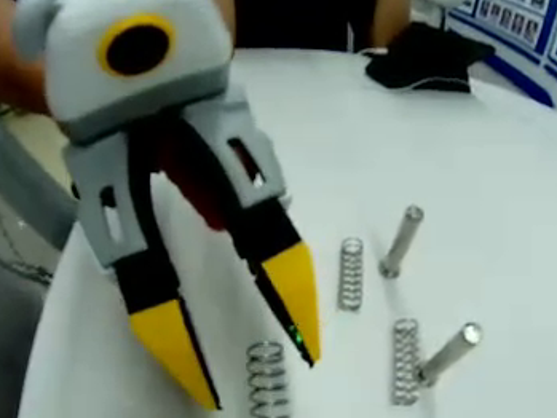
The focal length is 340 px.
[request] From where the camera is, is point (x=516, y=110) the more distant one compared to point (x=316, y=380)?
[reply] yes
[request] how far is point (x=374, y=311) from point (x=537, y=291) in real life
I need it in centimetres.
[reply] 16.3 cm
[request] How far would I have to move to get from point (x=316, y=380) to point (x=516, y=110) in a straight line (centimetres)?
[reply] 70.2 cm
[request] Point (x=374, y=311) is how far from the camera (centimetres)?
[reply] 20.2 cm
